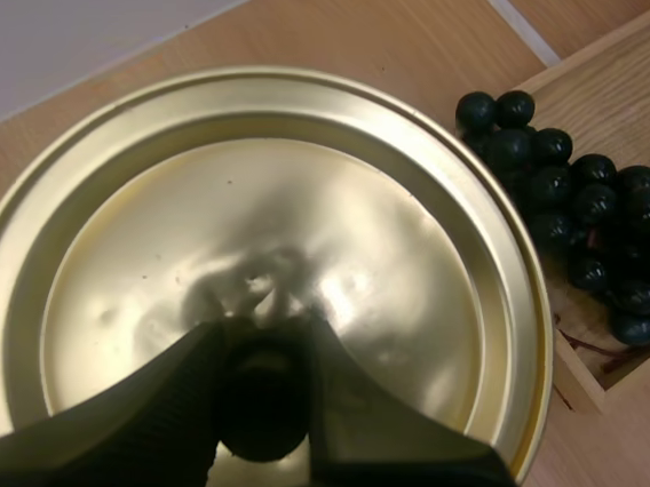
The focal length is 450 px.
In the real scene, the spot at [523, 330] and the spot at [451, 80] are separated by 185 millimeters, point to point.
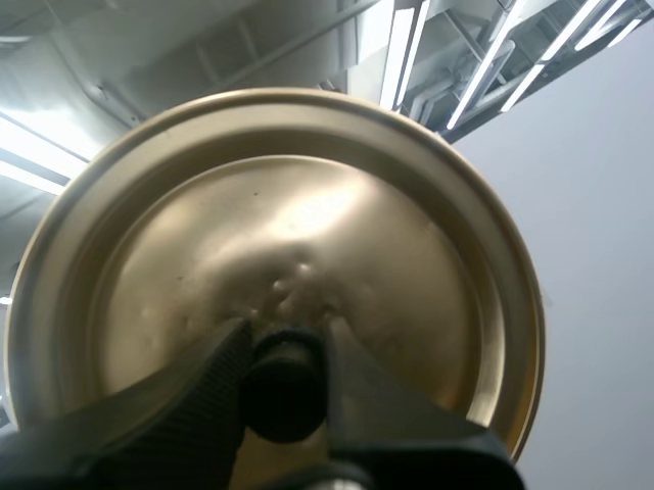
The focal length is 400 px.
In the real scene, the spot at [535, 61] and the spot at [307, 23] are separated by 2217 millimeters, point to point.
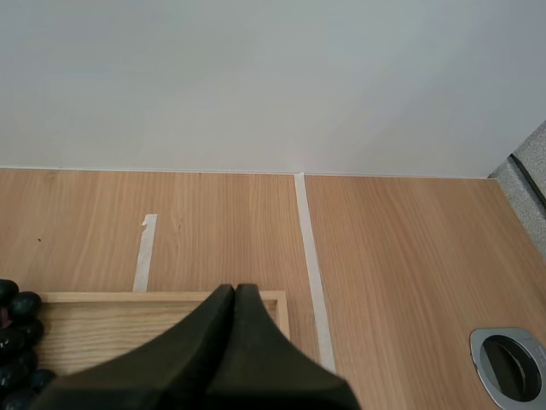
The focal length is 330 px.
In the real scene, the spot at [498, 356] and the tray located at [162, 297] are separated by 311 millimeters, point to point.
